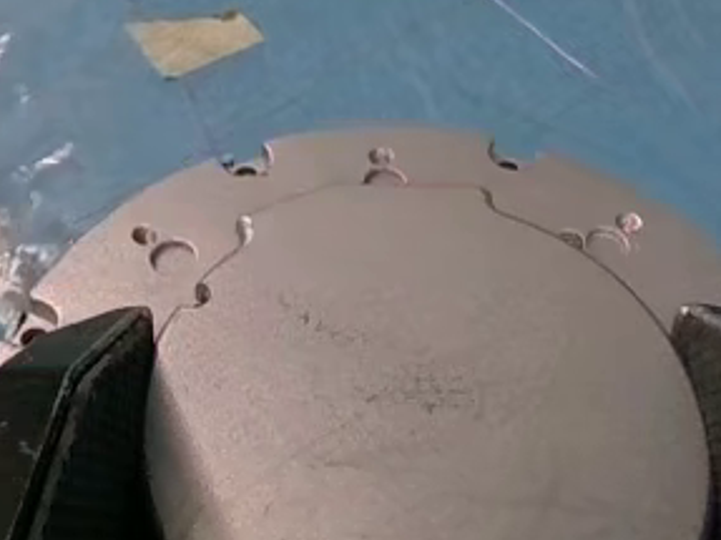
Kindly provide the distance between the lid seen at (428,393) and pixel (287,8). 159 millimetres
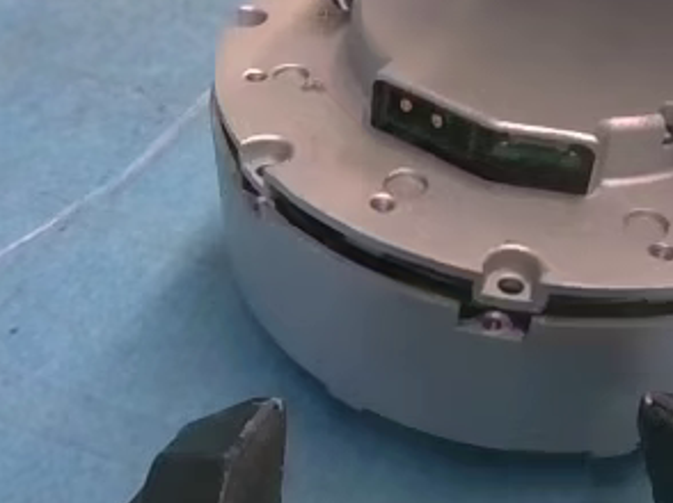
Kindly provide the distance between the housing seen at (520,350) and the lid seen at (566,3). 49 millimetres
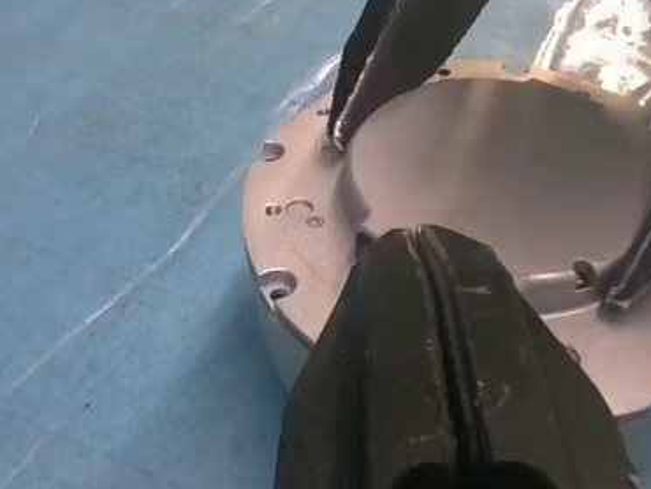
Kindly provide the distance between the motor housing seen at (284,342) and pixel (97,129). 115 millimetres
